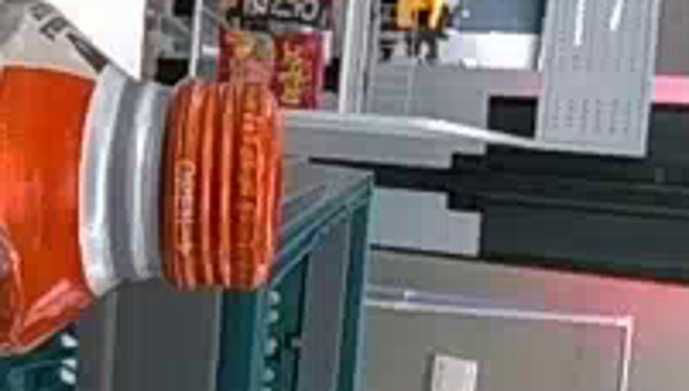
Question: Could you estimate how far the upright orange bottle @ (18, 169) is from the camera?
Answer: It's roughly 11.2 centimeters from the lens.

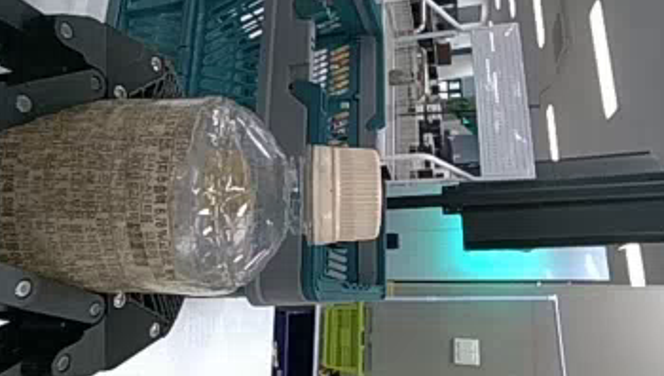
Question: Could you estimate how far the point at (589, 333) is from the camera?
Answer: It's roughly 193.2 centimeters from the lens.

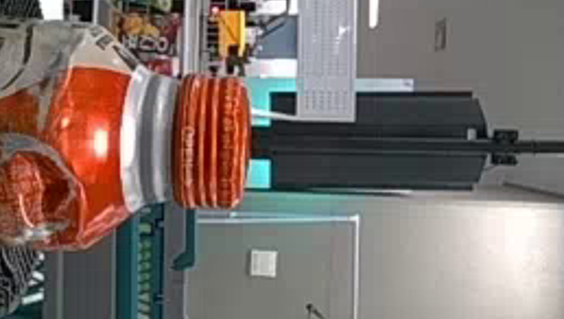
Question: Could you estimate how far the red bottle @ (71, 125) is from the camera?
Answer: It's roughly 10.6 centimeters from the lens.

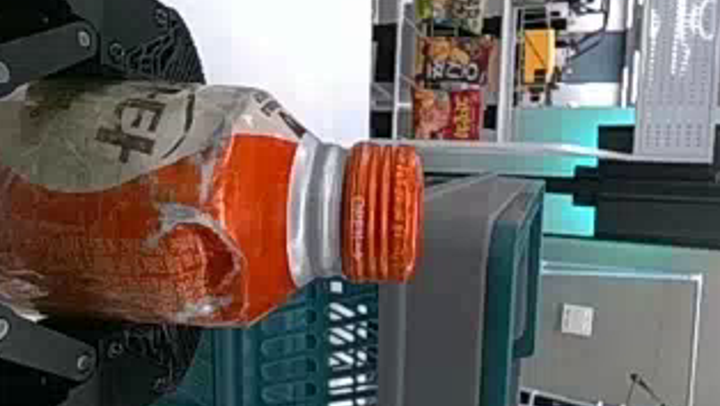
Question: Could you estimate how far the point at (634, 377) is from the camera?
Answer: It's roughly 195.4 centimeters from the lens.

